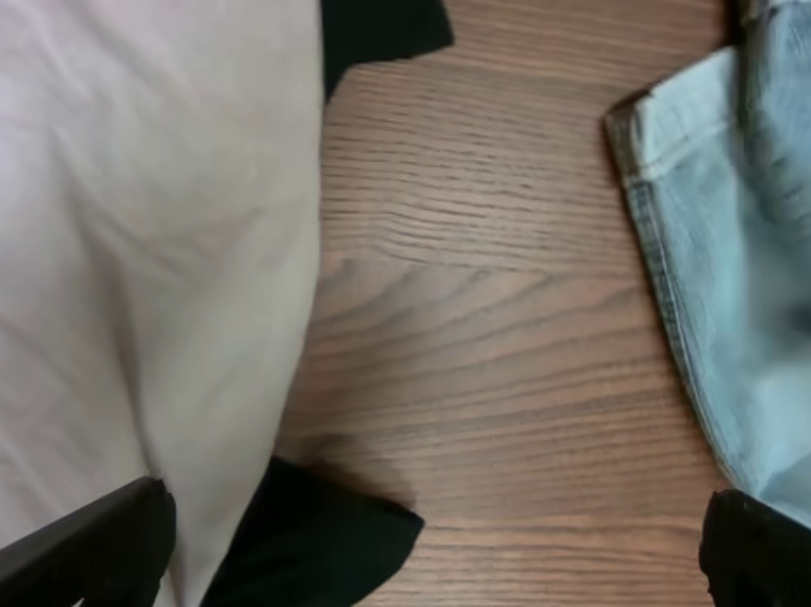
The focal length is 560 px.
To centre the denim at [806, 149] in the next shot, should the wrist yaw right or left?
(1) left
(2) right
2
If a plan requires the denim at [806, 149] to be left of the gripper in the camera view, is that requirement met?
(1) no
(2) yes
1
